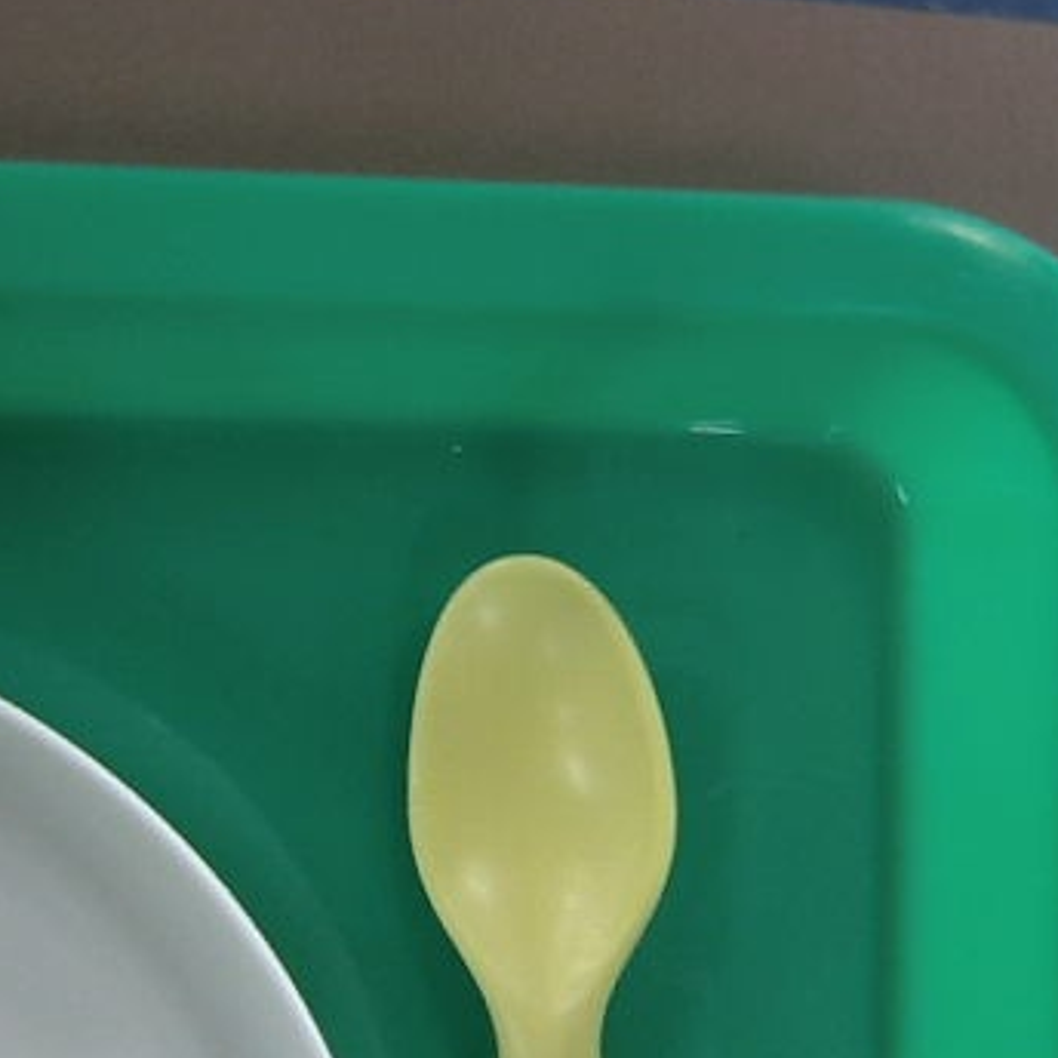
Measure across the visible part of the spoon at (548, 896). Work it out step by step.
True span ~ 2.9 cm
Endpoints: (429, 896), (659, 896)
Apparent span = 659 - 429 = 230 px
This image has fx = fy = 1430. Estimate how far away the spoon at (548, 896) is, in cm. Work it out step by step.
Distance from the camera = focal length * true span / apparent span = 1430 * 2.9 / 230 = 18.0 cm
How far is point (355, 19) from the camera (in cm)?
19.7
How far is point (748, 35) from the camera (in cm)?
20.1
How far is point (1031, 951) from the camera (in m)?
0.18
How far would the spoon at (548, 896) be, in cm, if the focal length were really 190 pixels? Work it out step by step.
Distance from the camera = focal length * true span / apparent span = 190 * 2.9 / 230 = 2.4 cm
